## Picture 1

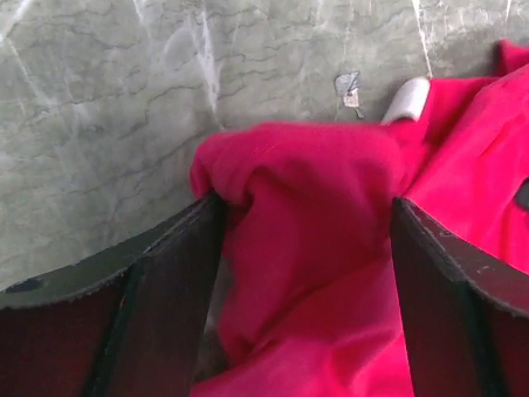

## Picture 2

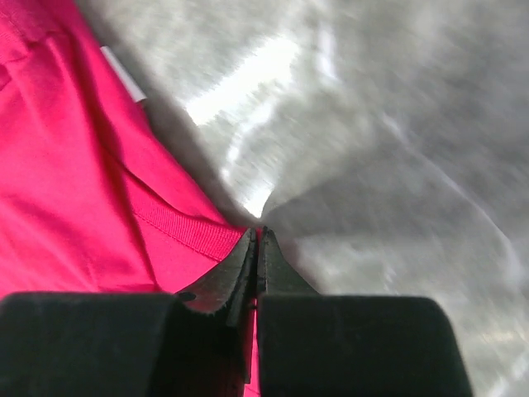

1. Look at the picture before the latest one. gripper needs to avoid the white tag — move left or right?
Left.
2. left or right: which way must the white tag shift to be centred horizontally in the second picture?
Right.
